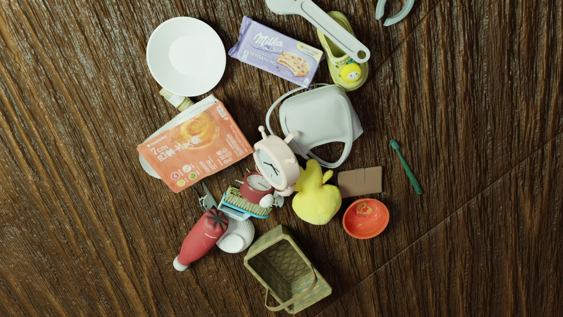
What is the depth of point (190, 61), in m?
0.903
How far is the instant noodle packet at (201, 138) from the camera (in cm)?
95.0
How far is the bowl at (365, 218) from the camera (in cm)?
113.0
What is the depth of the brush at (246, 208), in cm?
108.8
